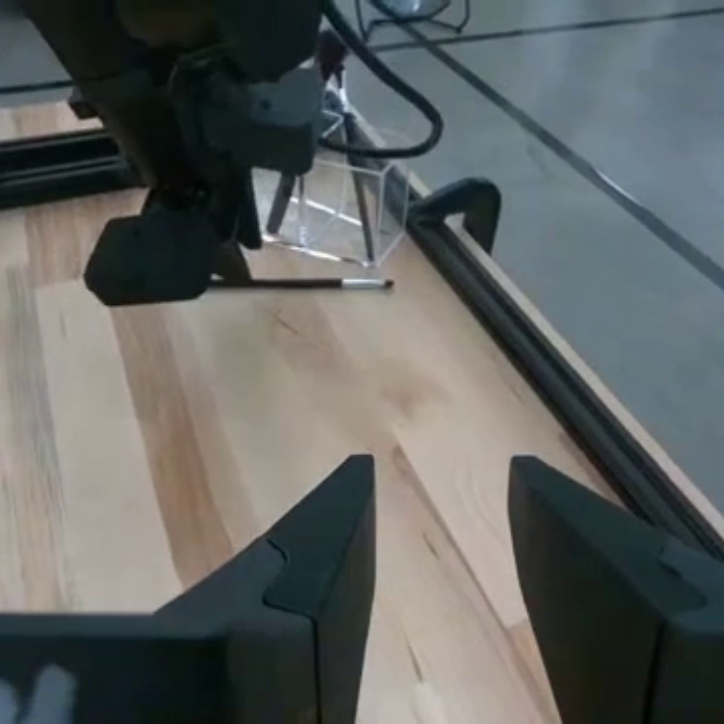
[request] State whether the container at (334, 202) lies to the right or left of the black frame rail at (541, 344) as seen in the image.
[reply] Left
[request] On the screen, to get to the container at (334, 202), which vertical direction does the black frame rail at (541, 344) need to take?
[reply] Up
[request] Would the fingertips move past the container at (334, 202) with the gripper advancing 50 cm? True or false?
[reply] True
